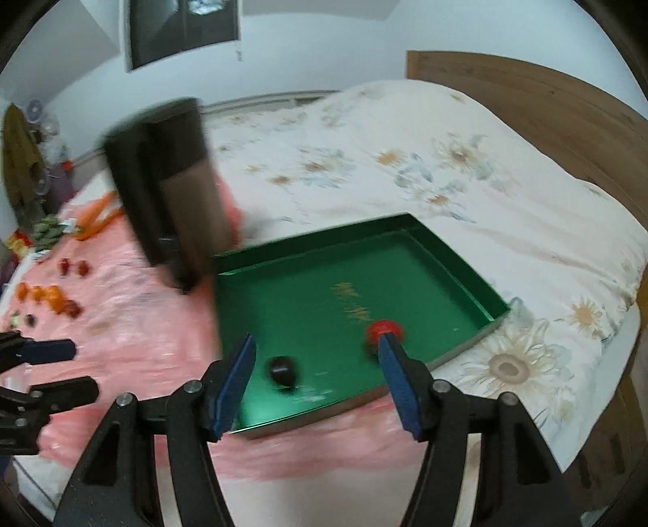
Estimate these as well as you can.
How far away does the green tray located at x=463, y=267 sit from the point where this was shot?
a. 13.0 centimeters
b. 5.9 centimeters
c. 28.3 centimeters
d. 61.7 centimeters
c
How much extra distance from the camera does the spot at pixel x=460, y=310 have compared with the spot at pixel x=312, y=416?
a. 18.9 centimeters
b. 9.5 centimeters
b
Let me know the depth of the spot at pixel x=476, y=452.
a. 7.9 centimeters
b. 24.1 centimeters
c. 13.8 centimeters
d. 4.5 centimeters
c
